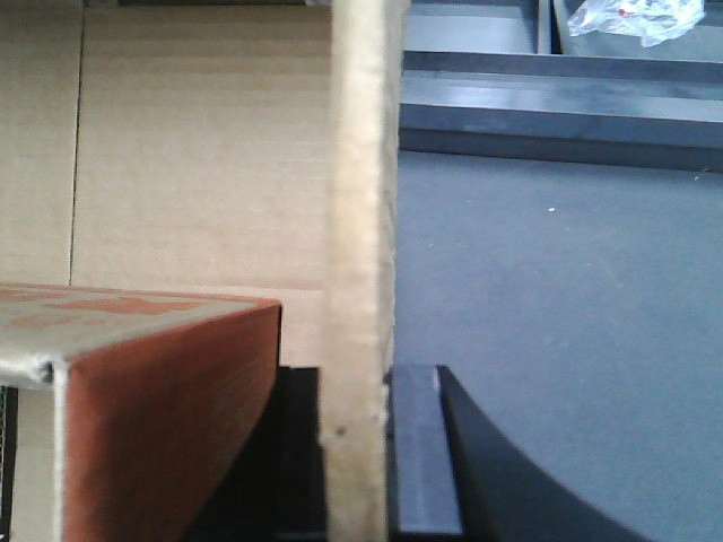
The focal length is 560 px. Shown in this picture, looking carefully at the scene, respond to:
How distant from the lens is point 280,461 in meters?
0.084

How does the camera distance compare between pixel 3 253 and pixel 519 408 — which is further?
pixel 519 408

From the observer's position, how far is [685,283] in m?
0.605

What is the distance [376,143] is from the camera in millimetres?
76

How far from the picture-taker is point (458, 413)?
9.0 cm

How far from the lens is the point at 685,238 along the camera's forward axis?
639mm

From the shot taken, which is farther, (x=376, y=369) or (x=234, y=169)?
(x=234, y=169)

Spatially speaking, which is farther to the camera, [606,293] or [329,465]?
[606,293]

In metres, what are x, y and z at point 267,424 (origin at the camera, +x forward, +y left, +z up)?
(0.093, 0.016, -0.029)

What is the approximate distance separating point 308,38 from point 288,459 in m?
0.227

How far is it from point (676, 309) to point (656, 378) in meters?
0.087

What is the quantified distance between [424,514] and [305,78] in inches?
9.04

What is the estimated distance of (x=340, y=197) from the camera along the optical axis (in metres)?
0.075

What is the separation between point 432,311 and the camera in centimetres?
61.1

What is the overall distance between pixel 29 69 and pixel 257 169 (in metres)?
0.126

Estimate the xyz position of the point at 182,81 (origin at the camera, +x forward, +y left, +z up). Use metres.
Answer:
(0.272, 0.086, 0.083)

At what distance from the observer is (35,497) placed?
25.4cm

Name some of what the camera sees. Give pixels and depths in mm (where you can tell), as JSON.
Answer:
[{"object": "clear plastic bag", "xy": [633, 20]}, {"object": "orange-red carton", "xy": [159, 395], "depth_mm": 127}]
